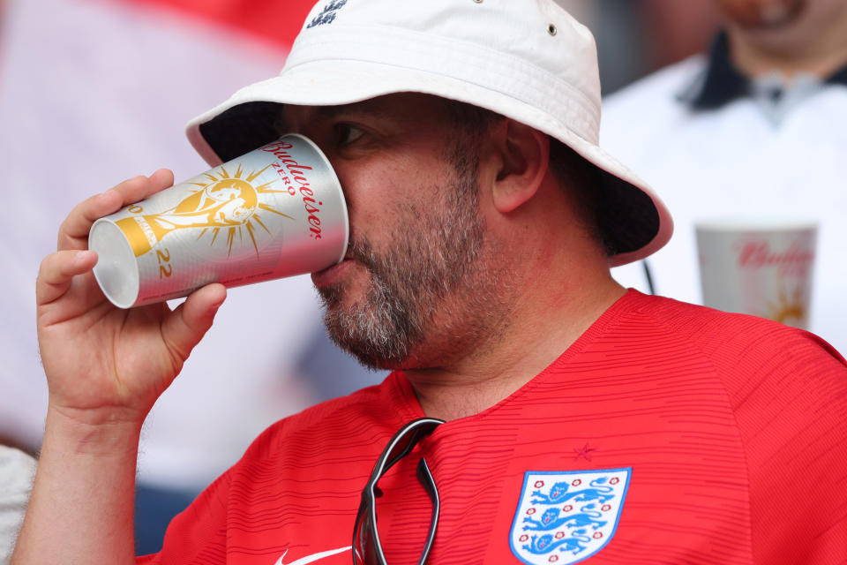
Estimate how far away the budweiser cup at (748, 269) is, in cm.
572.5
